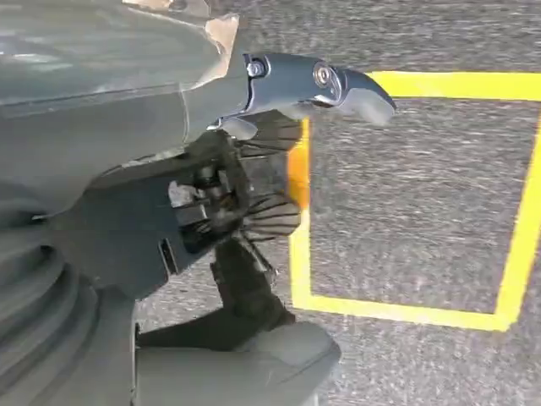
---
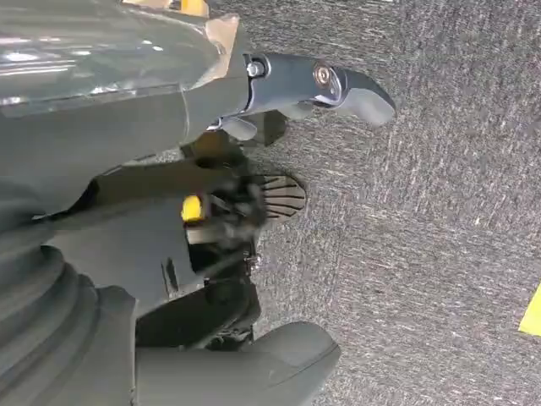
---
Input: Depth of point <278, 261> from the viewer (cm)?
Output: 96.7 centimetres.
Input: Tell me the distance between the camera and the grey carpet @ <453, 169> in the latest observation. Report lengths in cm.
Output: 74.9 centimetres.
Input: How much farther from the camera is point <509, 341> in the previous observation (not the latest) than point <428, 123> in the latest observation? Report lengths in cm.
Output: 17.1 centimetres.
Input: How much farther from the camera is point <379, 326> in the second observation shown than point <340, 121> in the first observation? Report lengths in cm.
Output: 19.6 centimetres.
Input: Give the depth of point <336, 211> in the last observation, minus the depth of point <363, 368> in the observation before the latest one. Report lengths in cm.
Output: -16.7 centimetres.
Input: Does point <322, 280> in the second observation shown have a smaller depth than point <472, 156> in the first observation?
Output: No.
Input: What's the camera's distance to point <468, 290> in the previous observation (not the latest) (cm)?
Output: 86.1 centimetres.
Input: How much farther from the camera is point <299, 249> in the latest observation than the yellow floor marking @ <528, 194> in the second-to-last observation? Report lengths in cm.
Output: 18.1 centimetres.
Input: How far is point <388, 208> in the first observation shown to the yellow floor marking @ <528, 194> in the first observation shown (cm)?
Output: 30.4 centimetres.
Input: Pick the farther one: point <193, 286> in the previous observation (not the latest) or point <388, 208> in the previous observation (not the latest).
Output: Point <193, 286> in the previous observation (not the latest).
